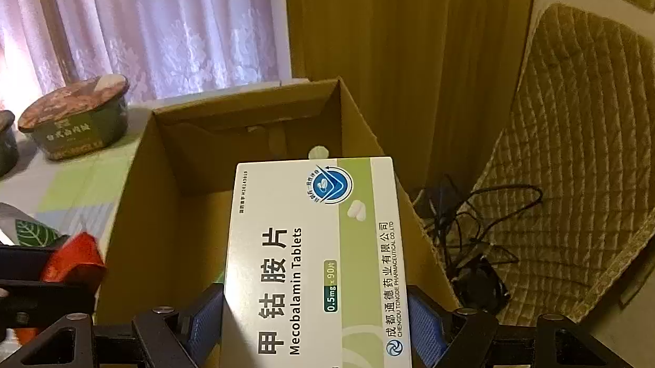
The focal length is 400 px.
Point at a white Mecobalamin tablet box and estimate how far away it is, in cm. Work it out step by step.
Pixel: (316, 312)
Opposite edges: (224, 284), (405, 284)
Span in the image = 405 - 224 = 181 px
Physical span ≈ 6.3 cm
Depth = focal length × physical span / span in the image = 400 × 6.3 / 181 = 13.9 cm
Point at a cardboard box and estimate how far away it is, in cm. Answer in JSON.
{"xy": [168, 246], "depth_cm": 37.9}
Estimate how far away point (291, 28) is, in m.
0.641
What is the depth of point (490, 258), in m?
0.763
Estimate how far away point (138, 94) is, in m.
1.520
